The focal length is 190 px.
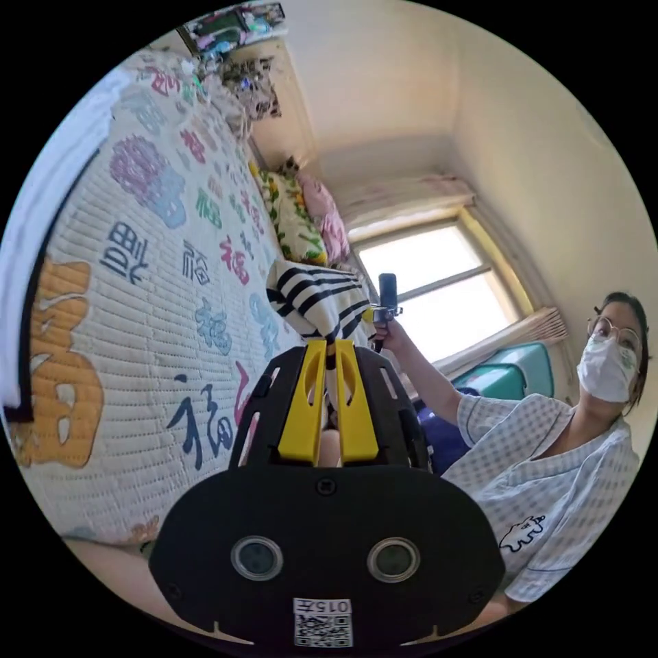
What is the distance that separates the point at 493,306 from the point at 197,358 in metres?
2.406

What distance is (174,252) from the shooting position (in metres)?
0.200

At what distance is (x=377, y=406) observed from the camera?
78mm

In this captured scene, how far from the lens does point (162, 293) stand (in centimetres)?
17.5

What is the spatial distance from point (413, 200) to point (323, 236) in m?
1.256

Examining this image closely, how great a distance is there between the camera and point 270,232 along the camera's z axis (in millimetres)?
897

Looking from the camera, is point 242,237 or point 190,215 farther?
point 242,237

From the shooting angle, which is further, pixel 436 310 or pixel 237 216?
pixel 436 310

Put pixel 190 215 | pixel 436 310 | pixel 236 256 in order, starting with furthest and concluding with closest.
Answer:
pixel 436 310, pixel 236 256, pixel 190 215

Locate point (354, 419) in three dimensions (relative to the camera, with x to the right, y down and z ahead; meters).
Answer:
(0.009, 0.033, 0.073)

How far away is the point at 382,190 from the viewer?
68.28 inches

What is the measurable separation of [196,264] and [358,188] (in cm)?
222.6

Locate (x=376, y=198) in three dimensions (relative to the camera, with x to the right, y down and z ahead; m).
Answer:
(0.475, -1.471, 1.710)

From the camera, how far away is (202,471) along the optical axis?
143 millimetres

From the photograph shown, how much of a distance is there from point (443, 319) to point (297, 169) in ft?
6.560

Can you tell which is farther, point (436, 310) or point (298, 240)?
point (436, 310)

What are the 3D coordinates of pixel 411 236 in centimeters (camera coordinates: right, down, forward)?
(91.0, -115.0, 192.2)

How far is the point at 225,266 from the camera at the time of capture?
0.343 m

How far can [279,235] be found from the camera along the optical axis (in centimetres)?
107.2

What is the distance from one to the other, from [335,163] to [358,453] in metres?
2.493

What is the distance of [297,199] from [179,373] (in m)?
1.455

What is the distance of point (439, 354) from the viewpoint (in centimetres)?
160.3

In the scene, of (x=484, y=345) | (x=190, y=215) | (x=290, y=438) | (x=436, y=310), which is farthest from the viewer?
(x=436, y=310)
